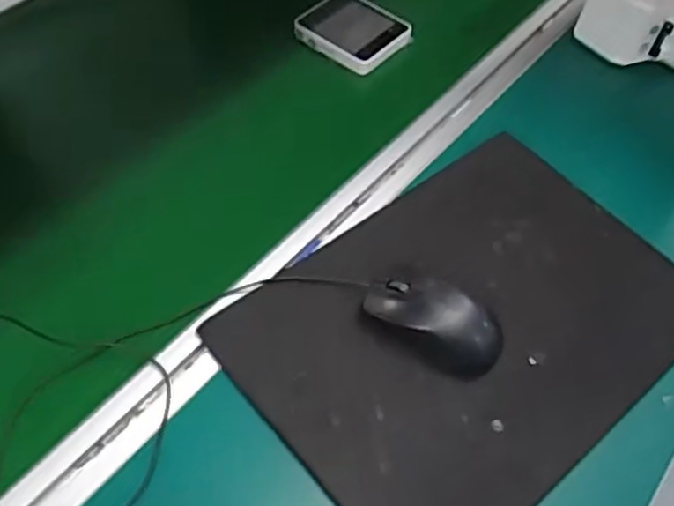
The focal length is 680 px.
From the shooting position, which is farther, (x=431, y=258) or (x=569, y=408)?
(x=431, y=258)

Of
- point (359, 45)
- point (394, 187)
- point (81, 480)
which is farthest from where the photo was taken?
point (359, 45)

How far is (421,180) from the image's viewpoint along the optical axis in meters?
0.614

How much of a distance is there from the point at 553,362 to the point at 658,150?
313 mm

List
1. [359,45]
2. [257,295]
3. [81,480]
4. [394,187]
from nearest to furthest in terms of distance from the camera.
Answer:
[81,480]
[257,295]
[394,187]
[359,45]

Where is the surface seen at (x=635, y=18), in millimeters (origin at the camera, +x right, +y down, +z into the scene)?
(313, -244, 706)

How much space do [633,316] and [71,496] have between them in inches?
17.04

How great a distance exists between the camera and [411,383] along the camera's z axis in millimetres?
485

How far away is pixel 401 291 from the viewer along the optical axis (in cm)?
50.9

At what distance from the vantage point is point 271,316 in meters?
0.519

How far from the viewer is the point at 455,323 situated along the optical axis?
1.649 feet

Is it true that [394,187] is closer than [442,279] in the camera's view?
No

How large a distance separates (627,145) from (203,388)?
1.586ft

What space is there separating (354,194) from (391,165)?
0.050 m

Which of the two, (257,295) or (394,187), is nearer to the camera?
(257,295)

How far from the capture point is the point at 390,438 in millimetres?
466

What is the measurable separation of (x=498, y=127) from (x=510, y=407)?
297 mm

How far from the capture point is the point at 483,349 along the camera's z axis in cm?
49.7

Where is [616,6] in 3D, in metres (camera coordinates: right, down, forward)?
(0.296, -0.260, 0.717)

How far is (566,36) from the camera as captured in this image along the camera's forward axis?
76.8 cm

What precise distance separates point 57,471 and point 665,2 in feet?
2.343

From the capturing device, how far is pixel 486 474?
1.497 feet

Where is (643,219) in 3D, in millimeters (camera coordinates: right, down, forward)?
(274, -29, 597)
